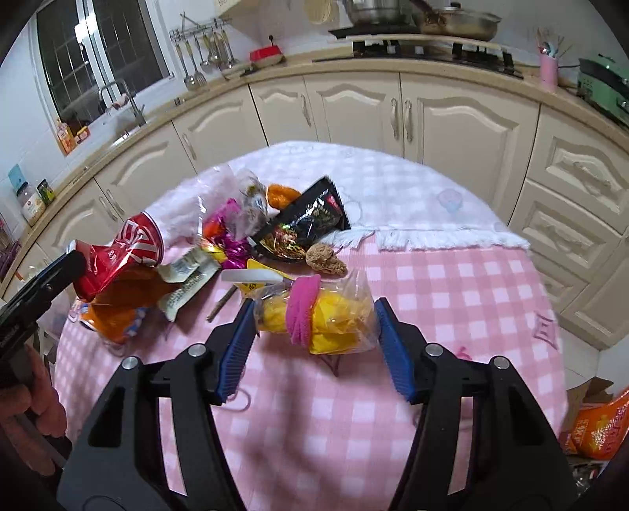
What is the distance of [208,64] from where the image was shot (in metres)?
1.23

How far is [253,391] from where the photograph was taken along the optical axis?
131 millimetres

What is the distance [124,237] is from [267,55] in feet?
5.68

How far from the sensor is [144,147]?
0.80 meters

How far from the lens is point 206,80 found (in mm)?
1288

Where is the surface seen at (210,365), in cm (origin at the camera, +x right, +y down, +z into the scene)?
(-3.6, 4.3, 7.0)

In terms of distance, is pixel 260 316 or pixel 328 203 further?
pixel 328 203

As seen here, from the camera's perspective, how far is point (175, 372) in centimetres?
6.1

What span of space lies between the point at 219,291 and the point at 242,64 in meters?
1.69

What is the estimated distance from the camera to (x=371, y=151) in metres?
0.30

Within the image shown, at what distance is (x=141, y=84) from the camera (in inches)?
41.40

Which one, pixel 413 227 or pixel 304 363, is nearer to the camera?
pixel 304 363

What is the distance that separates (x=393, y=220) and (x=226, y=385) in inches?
7.22

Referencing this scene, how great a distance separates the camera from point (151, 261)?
161 millimetres

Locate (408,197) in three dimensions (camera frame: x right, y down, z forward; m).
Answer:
(0.090, -0.044, 0.224)

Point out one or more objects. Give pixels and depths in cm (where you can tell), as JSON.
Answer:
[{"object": "pink band", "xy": [300, 310]}, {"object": "black snack packet", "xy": [310, 219], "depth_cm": 20.1}]

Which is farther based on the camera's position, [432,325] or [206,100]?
[206,100]

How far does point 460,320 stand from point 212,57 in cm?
191.0
